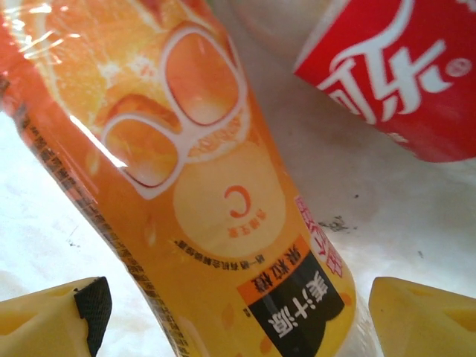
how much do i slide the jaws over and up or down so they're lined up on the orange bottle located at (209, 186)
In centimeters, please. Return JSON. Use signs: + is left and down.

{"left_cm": 0.7, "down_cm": -4.6}

